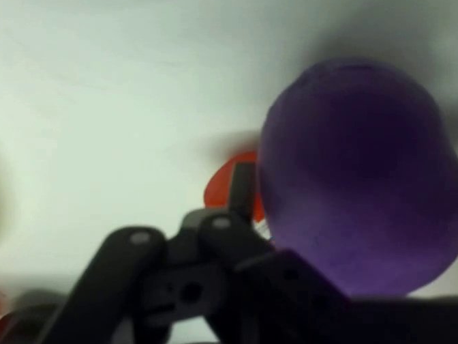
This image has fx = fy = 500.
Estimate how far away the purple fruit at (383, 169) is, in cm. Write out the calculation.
Real size ≈ 6.1 cm
Edge pixels: (267, 221), (449, 140)
Apparent size = √((449 − 267)² + (221 − 140)²) = 199 px
Distance = focal length × real size / apparent size = 500 × 6.1 / 199 = 15.3 cm
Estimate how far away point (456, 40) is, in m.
0.169
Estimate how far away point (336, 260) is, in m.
0.142
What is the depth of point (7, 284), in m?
0.323
